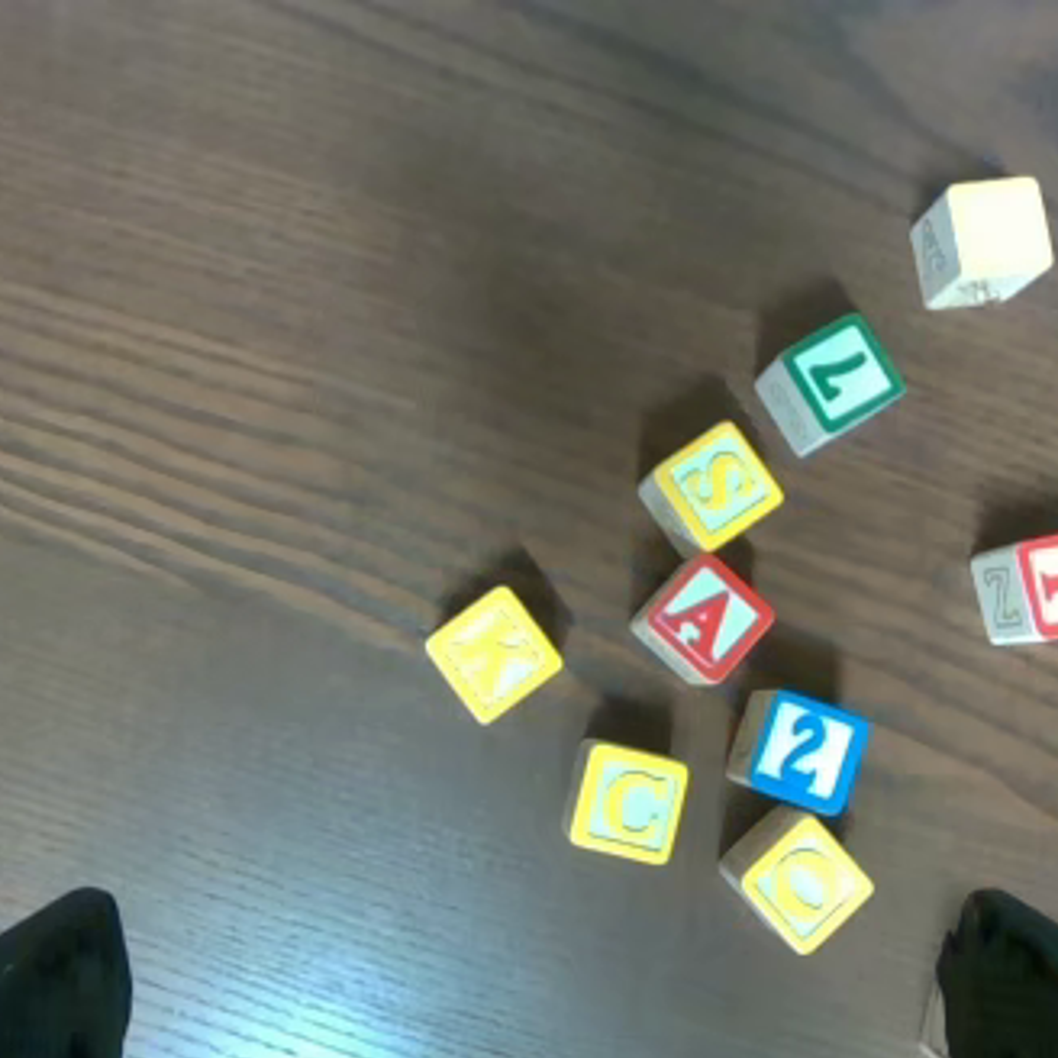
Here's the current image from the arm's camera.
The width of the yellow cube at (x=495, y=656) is 3 cm.
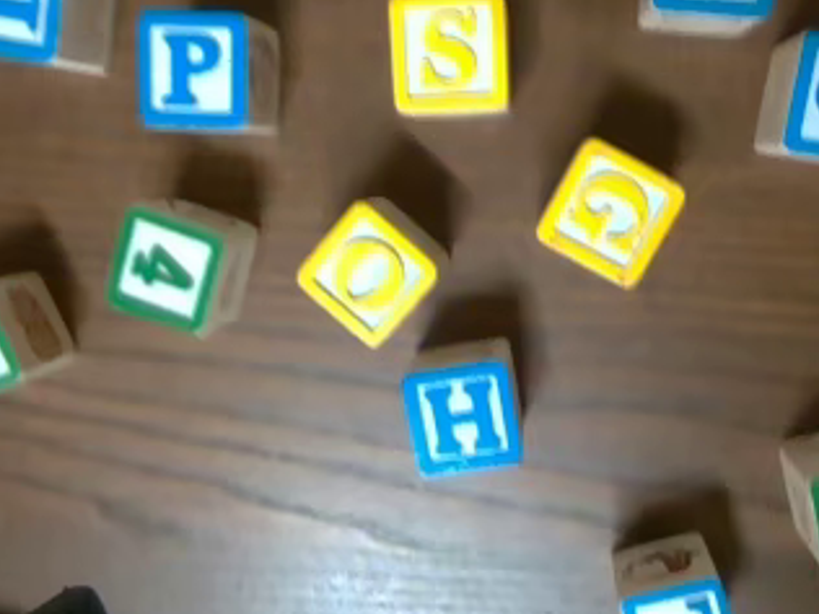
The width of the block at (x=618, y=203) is 3 cm.
